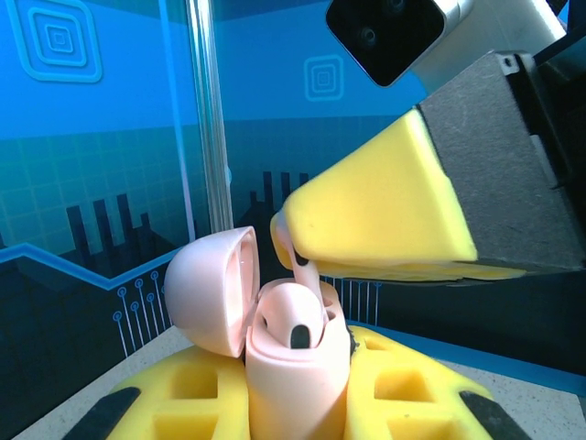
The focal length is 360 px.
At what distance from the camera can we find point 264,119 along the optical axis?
0.718 meters

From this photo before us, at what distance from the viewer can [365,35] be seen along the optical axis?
0.140 metres

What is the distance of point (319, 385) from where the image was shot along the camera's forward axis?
0.215 feet

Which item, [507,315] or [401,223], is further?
[507,315]

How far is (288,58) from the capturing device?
657 millimetres

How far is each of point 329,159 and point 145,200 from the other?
35.1cm

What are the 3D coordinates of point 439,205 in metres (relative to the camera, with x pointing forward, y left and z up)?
(0.073, -0.030, 0.003)

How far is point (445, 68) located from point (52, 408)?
2.250ft

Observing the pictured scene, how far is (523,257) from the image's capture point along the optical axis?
0.075 m

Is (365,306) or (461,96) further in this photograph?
(365,306)

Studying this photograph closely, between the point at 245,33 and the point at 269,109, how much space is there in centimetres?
15.0

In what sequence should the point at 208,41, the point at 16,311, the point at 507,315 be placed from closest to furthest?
1. the point at 16,311
2. the point at 507,315
3. the point at 208,41

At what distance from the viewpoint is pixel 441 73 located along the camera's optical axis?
0.148 m

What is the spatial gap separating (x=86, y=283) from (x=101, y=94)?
30.5 centimetres

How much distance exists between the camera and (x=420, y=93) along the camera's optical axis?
569mm

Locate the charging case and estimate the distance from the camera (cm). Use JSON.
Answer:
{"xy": [295, 376], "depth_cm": 6.6}

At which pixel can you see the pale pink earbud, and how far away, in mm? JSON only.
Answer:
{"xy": [309, 276], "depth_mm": 83}

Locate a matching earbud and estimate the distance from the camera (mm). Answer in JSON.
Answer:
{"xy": [293, 323], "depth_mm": 71}

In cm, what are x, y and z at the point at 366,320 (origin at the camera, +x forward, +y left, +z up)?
(73.3, -15.2, -20.8)

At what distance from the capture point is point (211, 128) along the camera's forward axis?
75.4 centimetres
